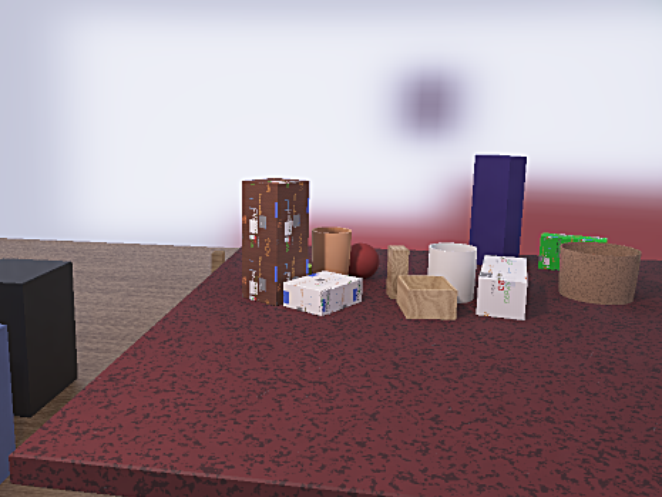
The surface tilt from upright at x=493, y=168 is 0°.
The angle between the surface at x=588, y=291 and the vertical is 4°.
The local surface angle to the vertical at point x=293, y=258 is 0°.
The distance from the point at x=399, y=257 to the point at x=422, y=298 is 4.4 in.
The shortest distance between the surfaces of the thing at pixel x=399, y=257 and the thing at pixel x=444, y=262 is 1.5 in.
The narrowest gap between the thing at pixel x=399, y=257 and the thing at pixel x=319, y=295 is 2.1 in.
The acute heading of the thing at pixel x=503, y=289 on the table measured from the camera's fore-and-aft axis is 16°.
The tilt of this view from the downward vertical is 79°.
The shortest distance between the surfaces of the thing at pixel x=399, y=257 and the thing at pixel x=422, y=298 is 0.6 in.
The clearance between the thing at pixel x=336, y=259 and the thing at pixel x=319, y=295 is 1.1 in.
